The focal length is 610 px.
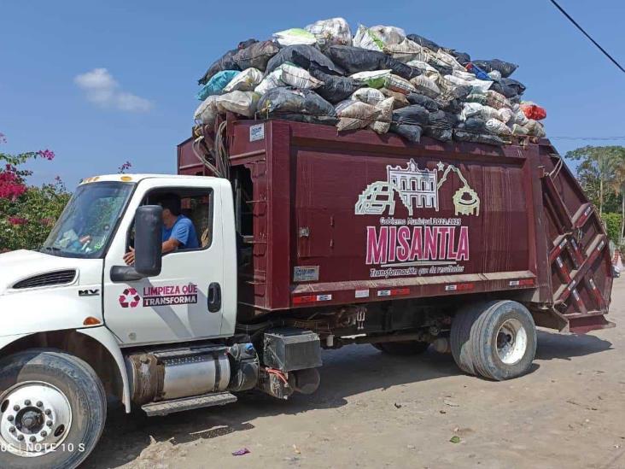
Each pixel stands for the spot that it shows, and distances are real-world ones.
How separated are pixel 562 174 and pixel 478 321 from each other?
8.65ft

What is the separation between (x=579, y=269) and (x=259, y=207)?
5.09 metres

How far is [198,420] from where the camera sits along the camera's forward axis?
19.5 feet

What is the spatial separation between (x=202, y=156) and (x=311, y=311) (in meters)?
2.07

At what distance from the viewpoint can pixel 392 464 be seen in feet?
16.0

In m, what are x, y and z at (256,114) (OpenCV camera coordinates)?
(-0.56, -1.20, 6.07)

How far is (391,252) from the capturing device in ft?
21.7

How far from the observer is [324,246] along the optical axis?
6.14 meters

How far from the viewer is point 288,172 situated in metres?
5.83

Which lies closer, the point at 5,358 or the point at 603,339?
the point at 5,358

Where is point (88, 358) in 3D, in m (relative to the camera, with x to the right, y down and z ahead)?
(-1.89, 1.05, 5.13)

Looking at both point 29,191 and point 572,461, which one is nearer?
point 572,461

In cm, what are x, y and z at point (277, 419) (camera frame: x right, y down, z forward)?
(-35, 182, 601)

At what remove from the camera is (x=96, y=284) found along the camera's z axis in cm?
492

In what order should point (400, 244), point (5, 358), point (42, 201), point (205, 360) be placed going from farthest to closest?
point (42, 201), point (400, 244), point (205, 360), point (5, 358)

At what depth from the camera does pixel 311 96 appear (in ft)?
19.9

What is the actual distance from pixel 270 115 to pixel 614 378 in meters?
5.42

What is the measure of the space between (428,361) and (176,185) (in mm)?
4898

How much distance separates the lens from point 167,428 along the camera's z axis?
18.7 ft

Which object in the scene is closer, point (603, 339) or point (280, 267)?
point (280, 267)

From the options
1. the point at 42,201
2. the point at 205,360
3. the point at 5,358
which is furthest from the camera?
the point at 42,201

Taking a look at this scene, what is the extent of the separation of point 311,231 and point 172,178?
144 cm

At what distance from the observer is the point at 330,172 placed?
6.19 m
